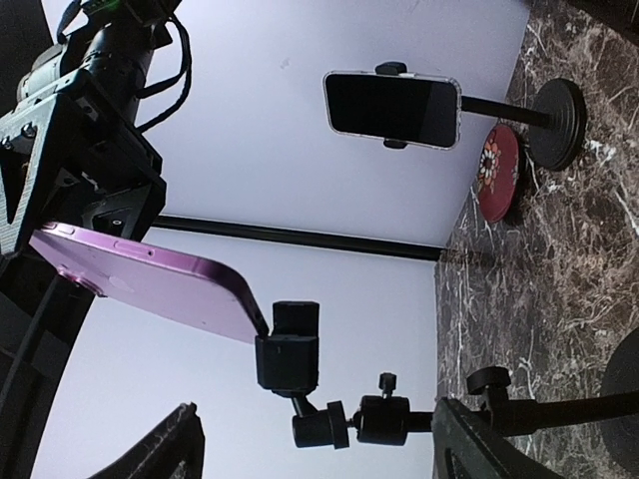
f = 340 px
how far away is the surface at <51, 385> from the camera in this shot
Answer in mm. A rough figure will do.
Approximately 1969 mm
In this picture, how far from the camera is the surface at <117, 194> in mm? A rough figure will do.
Approximately 214 mm
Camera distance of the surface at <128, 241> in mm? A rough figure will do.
Approximately 114 mm
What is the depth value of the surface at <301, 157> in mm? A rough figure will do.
Approximately 761 mm
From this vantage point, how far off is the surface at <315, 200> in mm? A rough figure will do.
Approximately 865 mm
